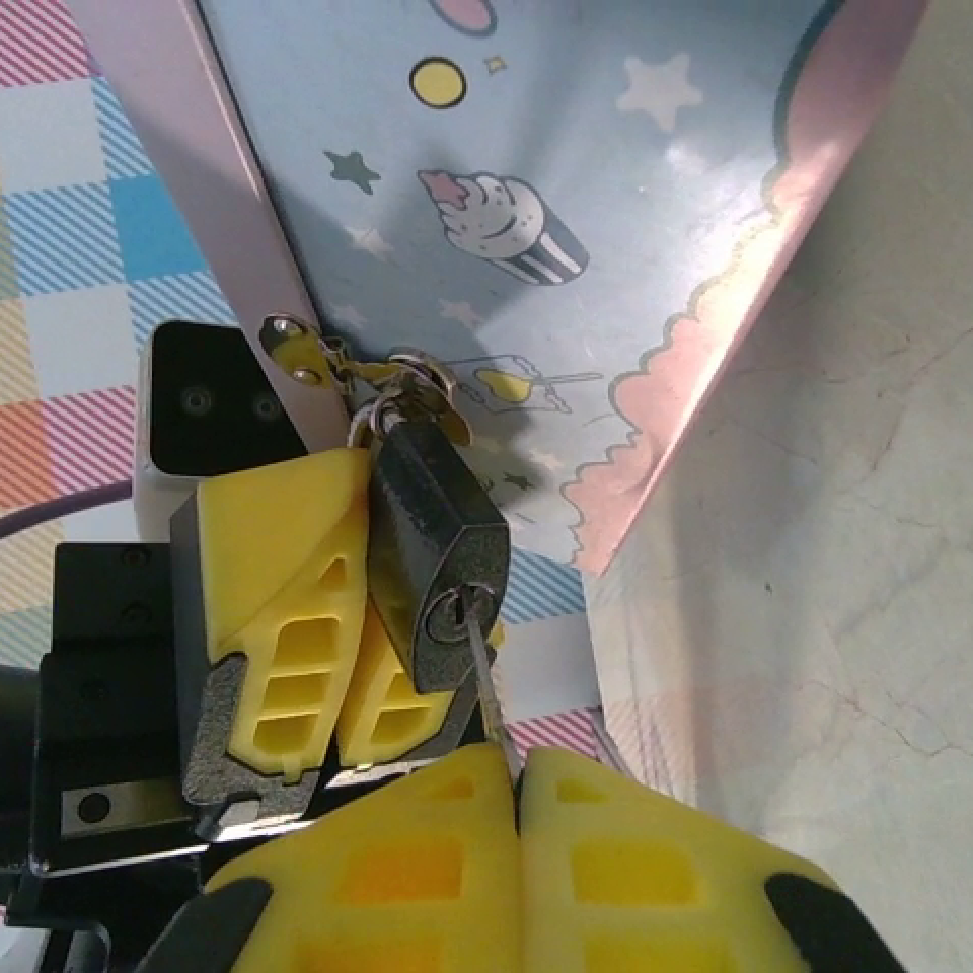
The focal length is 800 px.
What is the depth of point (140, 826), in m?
0.164
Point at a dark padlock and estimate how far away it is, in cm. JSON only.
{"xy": [438, 536], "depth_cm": 10.8}
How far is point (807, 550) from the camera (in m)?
0.231
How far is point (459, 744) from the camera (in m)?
0.178
